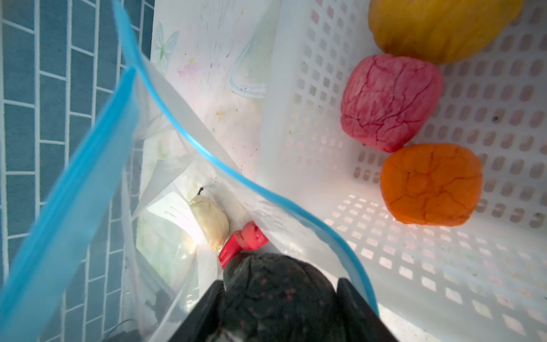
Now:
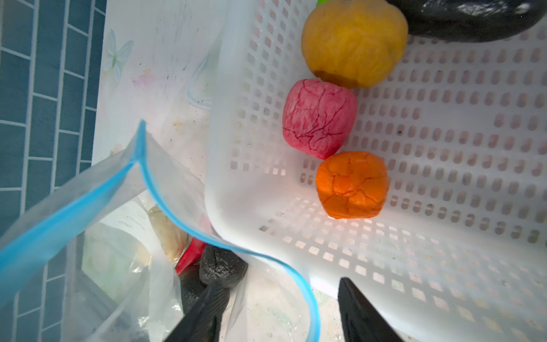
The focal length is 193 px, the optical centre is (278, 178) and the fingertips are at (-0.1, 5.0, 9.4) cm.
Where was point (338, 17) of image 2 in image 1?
out of view
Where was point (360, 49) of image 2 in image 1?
[458, 10]
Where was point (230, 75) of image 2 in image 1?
[288, 53]
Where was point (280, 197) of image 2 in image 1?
[332, 194]
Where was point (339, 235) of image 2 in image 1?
[400, 239]
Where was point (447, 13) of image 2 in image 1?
out of view
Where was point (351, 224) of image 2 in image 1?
[423, 231]
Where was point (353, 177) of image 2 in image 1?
[435, 175]
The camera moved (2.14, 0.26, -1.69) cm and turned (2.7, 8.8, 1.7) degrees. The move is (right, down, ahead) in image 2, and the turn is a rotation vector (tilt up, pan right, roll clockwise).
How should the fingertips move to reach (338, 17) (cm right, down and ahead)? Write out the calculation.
Match in image 1: out of view, so can't triangulate
Depth by eye: about 15.0 cm
Right of the camera: about 4.7 cm
Down from the camera: about -11.7 cm
Offset = (right, down, depth) - fingertips = (4.7, -11.7, 15.0) - (-0.1, 5.0, 9.4) = (4.8, -16.7, 5.6) cm
Is that point where the fingertips would close? no
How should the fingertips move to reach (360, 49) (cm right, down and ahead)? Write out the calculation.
Match in image 1: (458, 10)
Lens distortion: small
Without the rotation = (458, 10) rotated by (-2.7, -8.8, -1.7) degrees = (400, 39)
Parallax in x = 400 - 360 = 40 px
Pixels from centre = 400 - 278 = 122 px
Depth = (focal length * move right - pixels from centre * move ahead) / parallax = (193 * 2.14 - 122 * (-1.69)) / 40 = (413.02 - (-206.18)) / 40 = 619.2 / 40 = 15.5 cm
Right of the camera: about 6.6 cm
Down from the camera: about -9.7 cm
Offset = (right, down, depth) - fingertips = (6.6, -9.7, 15.5) - (-0.1, 5.0, 9.4) = (6.7, -14.7, 6.1) cm
Is that point where the fingertips would close? no
